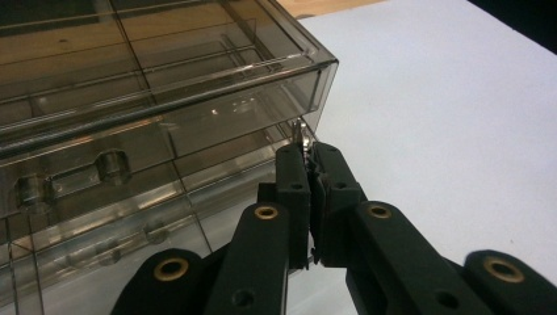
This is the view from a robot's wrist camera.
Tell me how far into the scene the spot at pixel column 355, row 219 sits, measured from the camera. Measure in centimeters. Approximately 7.5 cm.
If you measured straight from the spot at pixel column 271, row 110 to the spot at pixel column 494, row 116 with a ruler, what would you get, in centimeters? My estimate is 26.9 cm.
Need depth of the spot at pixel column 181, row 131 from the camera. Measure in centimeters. Around 11.7 cm.
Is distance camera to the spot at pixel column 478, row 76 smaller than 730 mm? Yep.
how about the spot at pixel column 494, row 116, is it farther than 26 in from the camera Nope.
